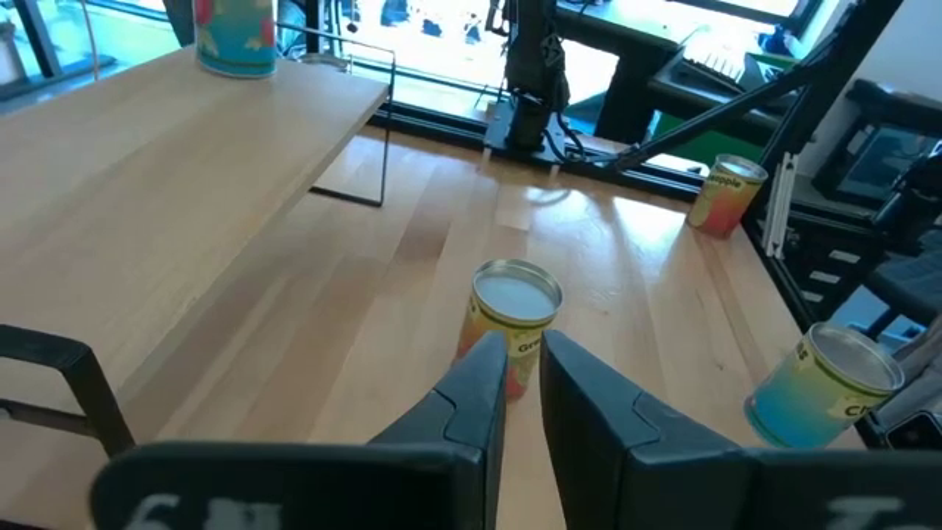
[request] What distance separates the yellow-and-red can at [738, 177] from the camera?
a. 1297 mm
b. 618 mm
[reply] b
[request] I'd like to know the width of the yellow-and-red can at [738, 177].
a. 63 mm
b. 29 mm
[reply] a
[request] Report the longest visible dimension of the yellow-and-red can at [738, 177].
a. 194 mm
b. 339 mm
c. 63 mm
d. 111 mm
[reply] d
